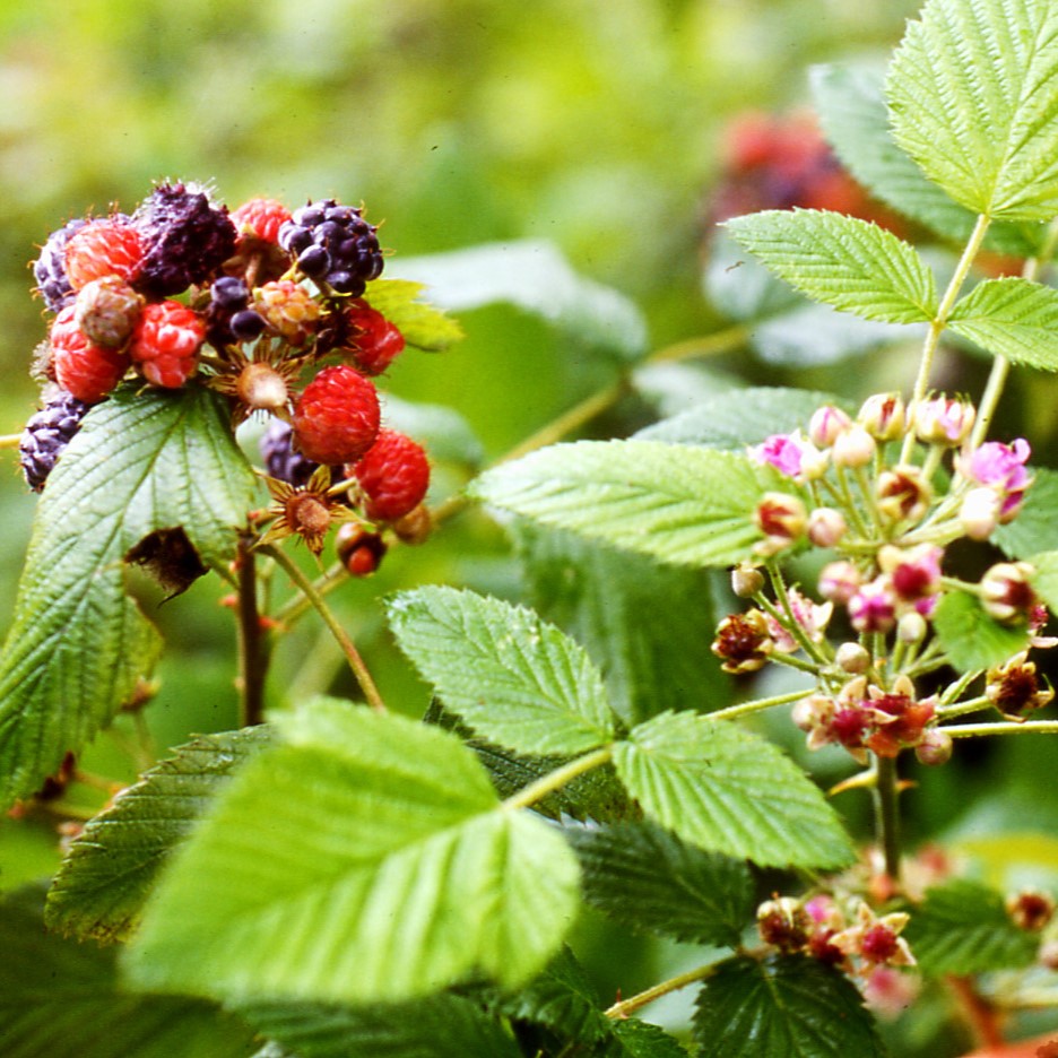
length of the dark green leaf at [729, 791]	3 centimetres
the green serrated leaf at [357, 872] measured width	4 centimetres
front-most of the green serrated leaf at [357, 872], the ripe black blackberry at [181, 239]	the green serrated leaf
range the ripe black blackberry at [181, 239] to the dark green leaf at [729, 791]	10 centimetres
